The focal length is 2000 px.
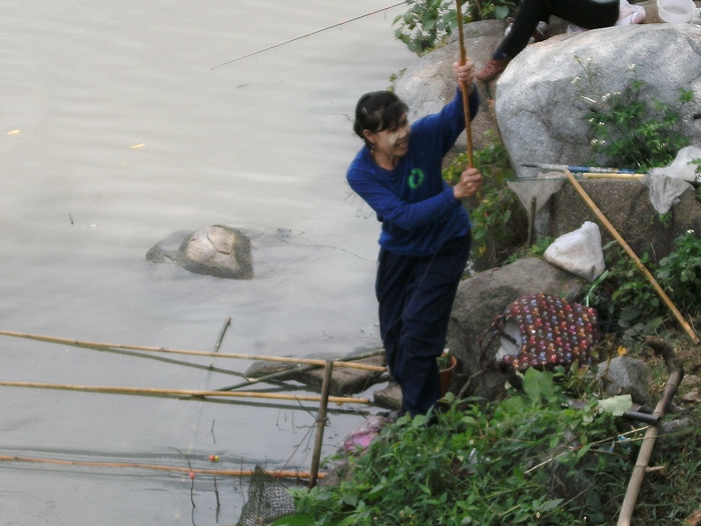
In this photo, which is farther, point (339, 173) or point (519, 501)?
point (339, 173)

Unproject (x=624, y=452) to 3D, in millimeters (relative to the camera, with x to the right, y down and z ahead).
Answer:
(975, 673, 7089)

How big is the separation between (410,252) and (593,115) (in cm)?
263

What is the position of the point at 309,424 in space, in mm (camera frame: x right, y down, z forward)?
(-202, 789, 9773)

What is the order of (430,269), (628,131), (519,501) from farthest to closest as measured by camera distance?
(628,131) > (430,269) > (519,501)

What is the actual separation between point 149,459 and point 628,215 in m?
2.64

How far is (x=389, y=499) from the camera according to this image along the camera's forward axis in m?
7.01

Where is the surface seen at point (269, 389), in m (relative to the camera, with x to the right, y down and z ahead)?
(-0.41, 0.65, 10.31)

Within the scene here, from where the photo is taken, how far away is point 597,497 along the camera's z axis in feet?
22.3

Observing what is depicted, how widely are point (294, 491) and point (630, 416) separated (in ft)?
4.17

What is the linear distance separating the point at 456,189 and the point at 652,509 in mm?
1525

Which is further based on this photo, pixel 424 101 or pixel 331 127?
pixel 331 127

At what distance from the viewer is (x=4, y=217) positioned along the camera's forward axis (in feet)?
45.2

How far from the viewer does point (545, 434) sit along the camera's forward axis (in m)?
7.06

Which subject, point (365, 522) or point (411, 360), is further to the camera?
point (411, 360)

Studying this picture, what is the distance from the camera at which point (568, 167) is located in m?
10.3

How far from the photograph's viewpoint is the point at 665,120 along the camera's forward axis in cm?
1019

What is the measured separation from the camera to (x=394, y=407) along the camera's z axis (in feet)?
31.9

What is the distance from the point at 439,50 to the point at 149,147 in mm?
2551

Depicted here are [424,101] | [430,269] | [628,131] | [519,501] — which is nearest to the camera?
[519,501]

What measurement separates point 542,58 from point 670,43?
0.81 meters

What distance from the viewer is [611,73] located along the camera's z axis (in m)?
10.6

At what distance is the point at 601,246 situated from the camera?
995 cm
